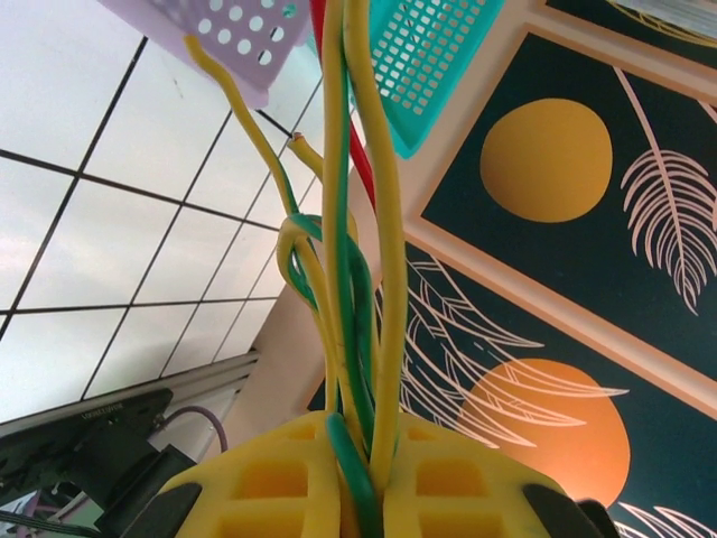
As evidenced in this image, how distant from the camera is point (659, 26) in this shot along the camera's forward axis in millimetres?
591

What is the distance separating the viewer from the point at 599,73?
610mm

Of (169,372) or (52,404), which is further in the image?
(169,372)

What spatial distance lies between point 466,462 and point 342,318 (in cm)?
3.1

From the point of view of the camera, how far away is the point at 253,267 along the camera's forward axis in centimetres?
54.0

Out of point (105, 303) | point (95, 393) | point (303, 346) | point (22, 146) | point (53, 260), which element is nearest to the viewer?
point (22, 146)

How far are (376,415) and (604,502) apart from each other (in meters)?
0.68

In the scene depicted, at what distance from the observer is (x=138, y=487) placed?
37.4cm

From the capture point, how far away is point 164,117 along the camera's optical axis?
0.997ft

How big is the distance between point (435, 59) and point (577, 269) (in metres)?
0.34

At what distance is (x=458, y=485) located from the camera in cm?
7.1

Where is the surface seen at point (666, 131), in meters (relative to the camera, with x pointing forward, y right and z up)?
(0.586, 0.414, 0.187)

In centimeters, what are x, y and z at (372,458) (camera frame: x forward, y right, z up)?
(6.9, 0.3, -2.9)

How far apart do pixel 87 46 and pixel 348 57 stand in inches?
9.48

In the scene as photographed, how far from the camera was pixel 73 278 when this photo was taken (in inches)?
12.24

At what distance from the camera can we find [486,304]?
64.1 centimetres

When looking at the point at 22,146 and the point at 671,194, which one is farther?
the point at 671,194
